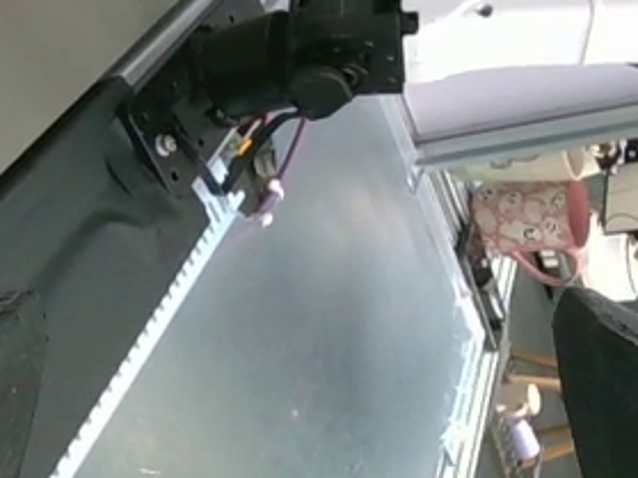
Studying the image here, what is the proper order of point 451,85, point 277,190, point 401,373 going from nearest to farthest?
point 277,190 < point 401,373 < point 451,85

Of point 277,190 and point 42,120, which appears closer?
point 42,120

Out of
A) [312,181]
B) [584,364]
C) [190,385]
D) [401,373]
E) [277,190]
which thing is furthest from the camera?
[401,373]

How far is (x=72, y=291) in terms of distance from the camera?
1.494 feet

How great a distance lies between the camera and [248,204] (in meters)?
0.62

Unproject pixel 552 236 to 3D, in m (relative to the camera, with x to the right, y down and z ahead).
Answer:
(0.269, -0.004, 1.045)

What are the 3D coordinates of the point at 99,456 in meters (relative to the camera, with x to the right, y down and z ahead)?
(-0.113, 0.111, 0.459)

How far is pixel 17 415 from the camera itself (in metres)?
0.14

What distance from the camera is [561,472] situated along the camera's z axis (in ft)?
13.33

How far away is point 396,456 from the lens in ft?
2.61

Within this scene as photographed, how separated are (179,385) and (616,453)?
427 millimetres

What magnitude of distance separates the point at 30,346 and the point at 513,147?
797 millimetres

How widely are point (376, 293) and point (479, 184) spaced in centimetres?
32.3

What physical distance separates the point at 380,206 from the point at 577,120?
21.3 cm

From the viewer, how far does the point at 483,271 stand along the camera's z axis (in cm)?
106.7

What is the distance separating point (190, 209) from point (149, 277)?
0.06 metres

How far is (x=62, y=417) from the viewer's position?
438 millimetres

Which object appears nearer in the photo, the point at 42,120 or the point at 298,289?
the point at 42,120

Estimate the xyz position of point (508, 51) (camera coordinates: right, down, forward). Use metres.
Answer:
(0.105, -0.105, 0.497)

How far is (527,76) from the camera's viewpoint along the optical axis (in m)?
0.86

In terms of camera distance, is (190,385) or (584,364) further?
(190,385)

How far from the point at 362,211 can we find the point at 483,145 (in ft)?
0.60

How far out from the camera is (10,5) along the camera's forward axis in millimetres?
443
